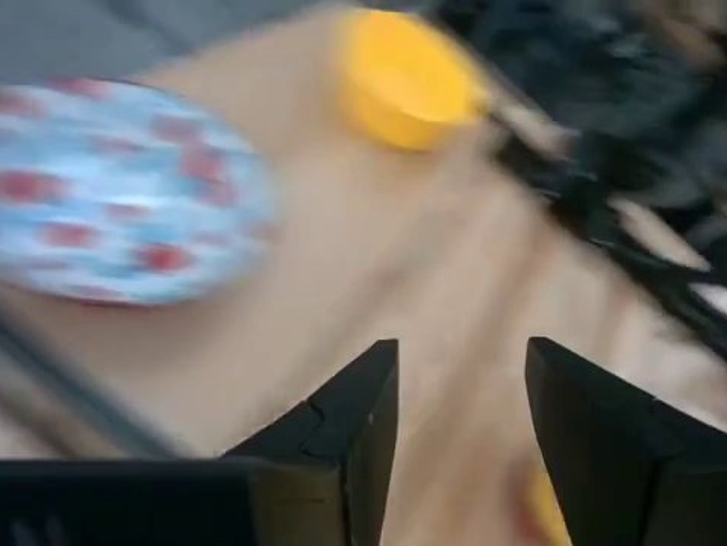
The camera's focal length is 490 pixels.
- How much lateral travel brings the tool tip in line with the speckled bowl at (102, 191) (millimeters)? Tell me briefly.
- 178mm to the left or so.
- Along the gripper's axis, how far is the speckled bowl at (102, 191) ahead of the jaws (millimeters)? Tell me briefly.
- The speckled bowl at (102, 191) is 156mm ahead.
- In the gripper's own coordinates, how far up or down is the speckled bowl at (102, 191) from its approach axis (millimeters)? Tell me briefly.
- About 11mm up.
